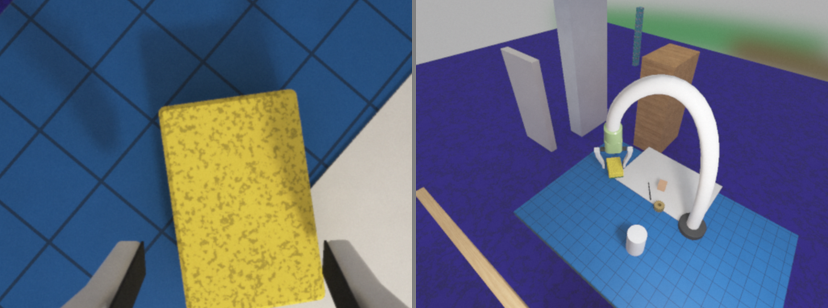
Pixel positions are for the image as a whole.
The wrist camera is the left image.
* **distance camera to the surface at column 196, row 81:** 18.6 centimetres
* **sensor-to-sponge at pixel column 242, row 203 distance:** 15.3 centimetres
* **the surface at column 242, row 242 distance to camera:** 15.3 centimetres
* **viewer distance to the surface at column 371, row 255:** 18.2 centimetres
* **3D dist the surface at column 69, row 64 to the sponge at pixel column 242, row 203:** 10.9 centimetres
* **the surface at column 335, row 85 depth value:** 18.4 centimetres
